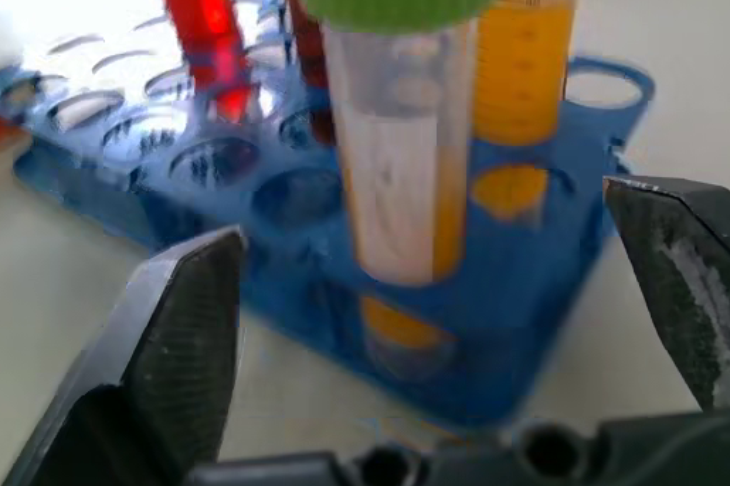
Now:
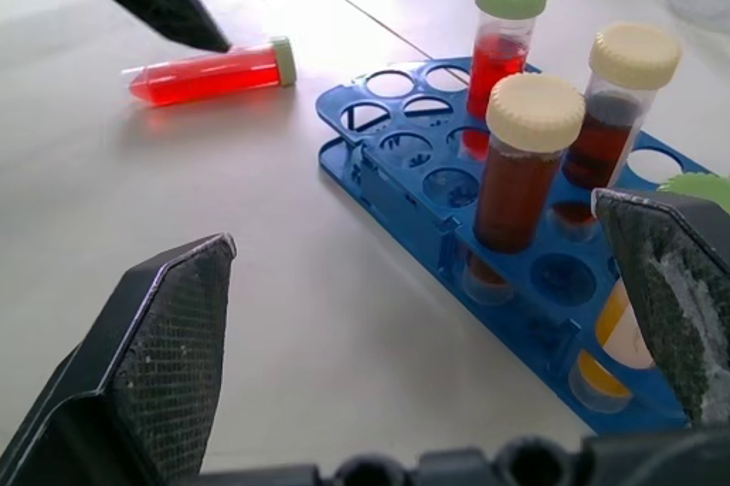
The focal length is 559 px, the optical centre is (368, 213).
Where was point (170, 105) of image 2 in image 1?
out of view
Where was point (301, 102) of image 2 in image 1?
hidden
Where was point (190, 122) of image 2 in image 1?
out of view
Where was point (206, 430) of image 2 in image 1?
on the gripper
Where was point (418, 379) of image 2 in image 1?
hidden
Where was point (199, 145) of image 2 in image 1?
out of view
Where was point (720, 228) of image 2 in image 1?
on the gripper
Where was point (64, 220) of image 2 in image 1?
out of view
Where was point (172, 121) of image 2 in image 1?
out of view
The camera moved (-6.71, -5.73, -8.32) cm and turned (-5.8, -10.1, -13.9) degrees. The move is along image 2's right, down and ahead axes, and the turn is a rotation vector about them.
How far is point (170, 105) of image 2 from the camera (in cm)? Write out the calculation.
Match in image 1: out of view, so can't triangulate
Depth by eye ≈ 38.7 cm
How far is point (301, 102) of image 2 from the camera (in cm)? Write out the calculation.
Match in image 1: hidden, so can't triangulate
Depth by eye ≈ 39.7 cm
